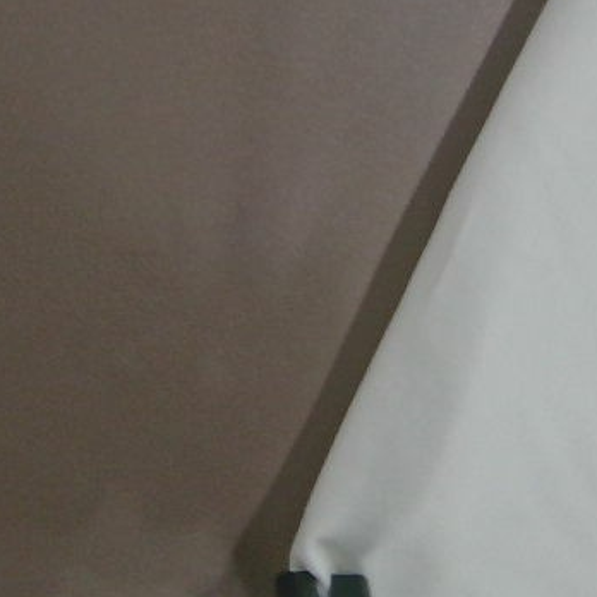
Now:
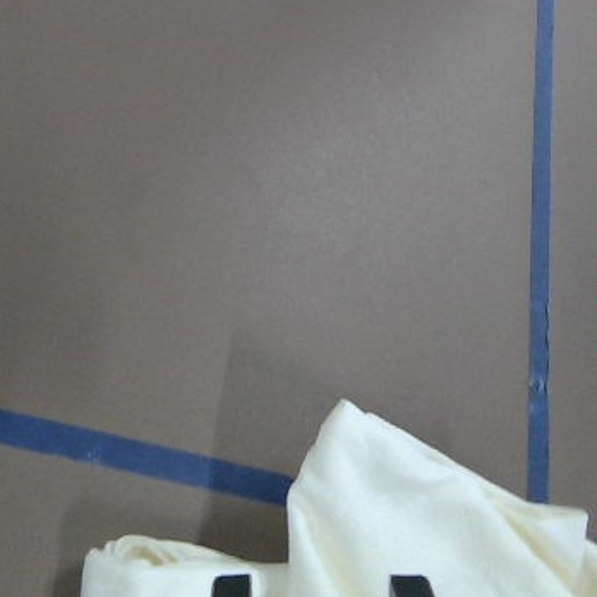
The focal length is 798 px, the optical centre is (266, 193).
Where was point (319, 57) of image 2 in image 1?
out of view
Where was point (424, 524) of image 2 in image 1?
out of view
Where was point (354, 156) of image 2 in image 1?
out of view
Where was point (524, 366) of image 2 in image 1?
out of view
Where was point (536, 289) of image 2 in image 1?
out of view
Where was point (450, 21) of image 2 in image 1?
out of view
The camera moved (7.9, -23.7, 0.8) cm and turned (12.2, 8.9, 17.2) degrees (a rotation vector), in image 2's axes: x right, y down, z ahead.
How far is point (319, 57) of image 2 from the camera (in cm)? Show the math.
Match in image 1: out of view, so can't triangulate
Depth ≈ 33.3 cm
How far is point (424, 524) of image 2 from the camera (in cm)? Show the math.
Match in image 1: out of view, so can't triangulate
Depth ≈ 25.6 cm
